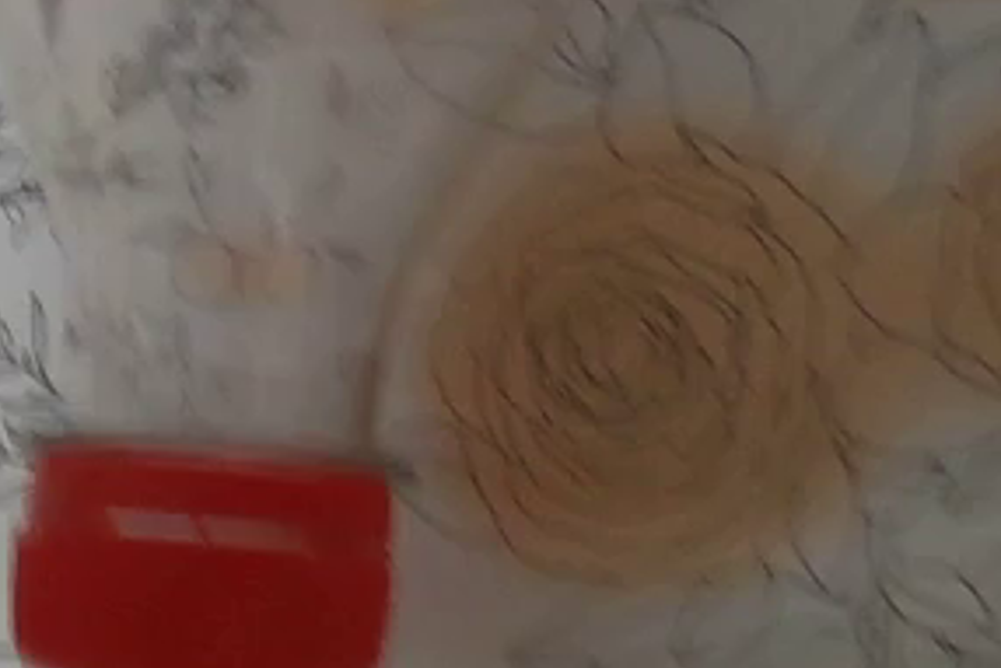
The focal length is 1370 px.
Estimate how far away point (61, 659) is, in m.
0.10
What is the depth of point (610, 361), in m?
0.13
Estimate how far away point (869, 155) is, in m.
0.12
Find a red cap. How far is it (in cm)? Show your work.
Location: (204, 571)
Opposite edges: (15, 554), (388, 585)
Apparent size = √((388 - 15)² + (585 - 554)²) = 374 px
Real size ≈ 2.8 cm
Distance from the camera = focal length × real size / apparent size = 1370 × 2.8 / 374 = 10.3 cm
